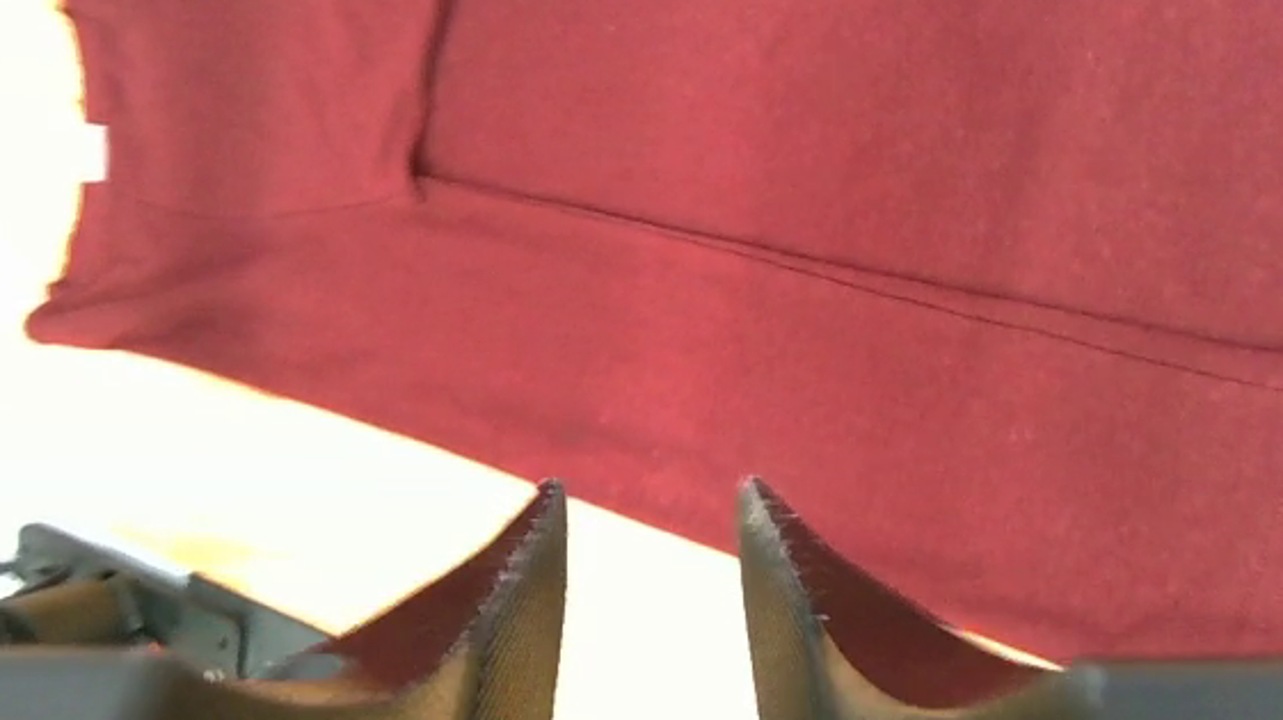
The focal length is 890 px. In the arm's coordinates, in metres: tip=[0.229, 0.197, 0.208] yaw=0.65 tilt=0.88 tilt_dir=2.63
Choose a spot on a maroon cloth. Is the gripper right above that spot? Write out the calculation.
Maroon cloth: pixel (936, 186)
Where the gripper would land: (888, 400)
Gap right in the image: about 0.015 m
Gap up in the image: about 0.076 m
Image right, in the arm's axes = (cos(yaw), sin(yaw)) = (cos(0.65), sin(0.65)) = (0.796, 0.605)
Image up, in the arm's axes = (-sin(yaw), cos(yaw)) = (-0.605, 0.796)
Move = gap right * image right + gap up * image up = 0.015 * (0.796, 0.605) + 0.076 * (-0.605, 0.796) = (-0.034, 0.070) m
Goal = tip + move = (0.229, 0.197) + (-0.034, 0.070) = (0.195, 0.267) m
Distance to move = sqrt((-0.034)^2 + 0.070^2) = 0.078 m
Lined up (within 0.02 m)? 0.078 >= 0.02, so no
